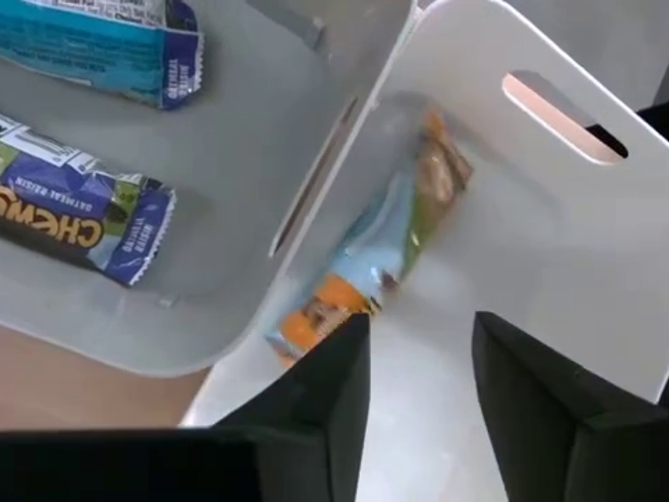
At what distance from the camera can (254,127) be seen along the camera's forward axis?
0.636 ft

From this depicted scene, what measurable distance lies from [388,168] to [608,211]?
96 mm

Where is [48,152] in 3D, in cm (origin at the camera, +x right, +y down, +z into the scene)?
(-9.2, -3.2, 15.4)

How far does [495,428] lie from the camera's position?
0.277ft

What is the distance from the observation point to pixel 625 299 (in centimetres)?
16.9

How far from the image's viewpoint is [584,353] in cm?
17.3

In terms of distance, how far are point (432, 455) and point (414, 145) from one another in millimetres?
148

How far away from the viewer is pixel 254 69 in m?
0.195

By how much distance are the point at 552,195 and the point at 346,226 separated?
0.099 meters

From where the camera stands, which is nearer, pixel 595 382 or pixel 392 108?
pixel 595 382

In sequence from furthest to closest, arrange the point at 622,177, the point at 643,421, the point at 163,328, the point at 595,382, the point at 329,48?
the point at 329,48
the point at 622,177
the point at 163,328
the point at 595,382
the point at 643,421

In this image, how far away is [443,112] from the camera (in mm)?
193

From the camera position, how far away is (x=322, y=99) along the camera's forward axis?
195 millimetres

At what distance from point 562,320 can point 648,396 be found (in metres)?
0.047

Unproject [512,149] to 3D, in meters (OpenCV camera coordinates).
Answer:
(0.079, -0.045, 0.194)

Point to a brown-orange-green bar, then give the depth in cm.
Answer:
(378, 251), 18.0 cm

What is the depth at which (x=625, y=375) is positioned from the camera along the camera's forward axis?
0.512ft

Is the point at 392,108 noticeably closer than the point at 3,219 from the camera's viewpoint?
No
